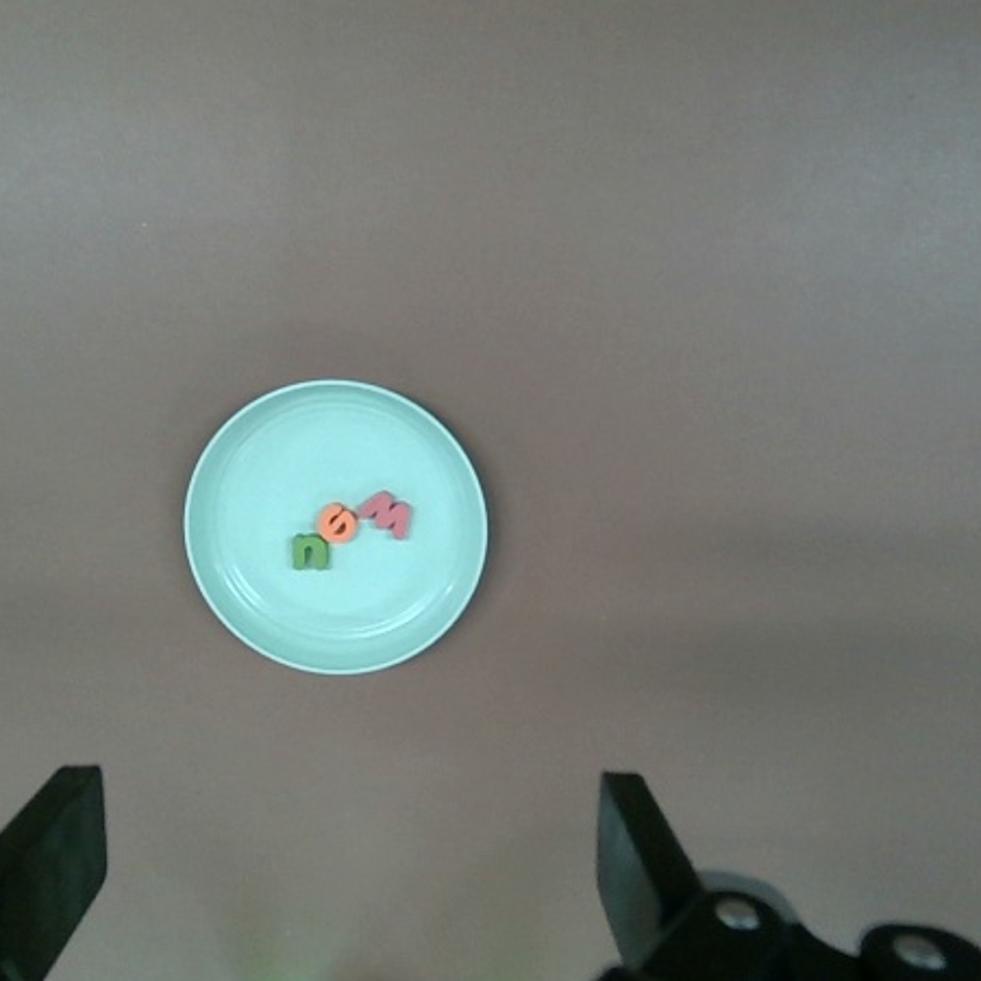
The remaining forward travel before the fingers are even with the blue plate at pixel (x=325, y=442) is 40 cm.
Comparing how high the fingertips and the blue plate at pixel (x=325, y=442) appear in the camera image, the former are lower.
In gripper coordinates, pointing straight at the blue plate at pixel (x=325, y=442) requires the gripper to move up.
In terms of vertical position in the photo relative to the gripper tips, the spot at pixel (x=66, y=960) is further down.
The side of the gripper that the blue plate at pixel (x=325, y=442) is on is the left.
